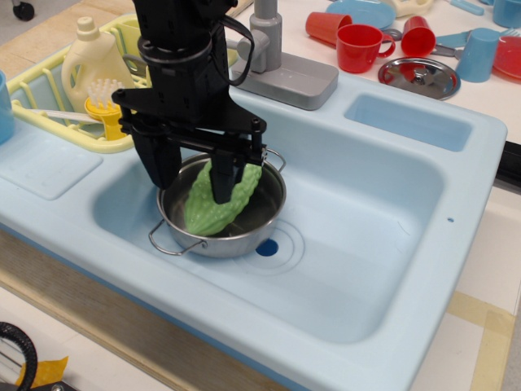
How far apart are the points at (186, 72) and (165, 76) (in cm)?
1.5
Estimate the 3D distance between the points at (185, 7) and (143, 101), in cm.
8.0
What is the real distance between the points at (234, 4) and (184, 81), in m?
0.050
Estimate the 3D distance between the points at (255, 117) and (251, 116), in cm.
0.3
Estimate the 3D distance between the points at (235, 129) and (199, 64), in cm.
4.1
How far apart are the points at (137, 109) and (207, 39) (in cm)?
6.8
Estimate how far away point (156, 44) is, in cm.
26.0
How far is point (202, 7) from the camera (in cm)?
24.1
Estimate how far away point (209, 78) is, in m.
0.286
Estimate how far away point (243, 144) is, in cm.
30.2
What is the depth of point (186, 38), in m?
0.251
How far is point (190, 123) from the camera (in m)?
0.290
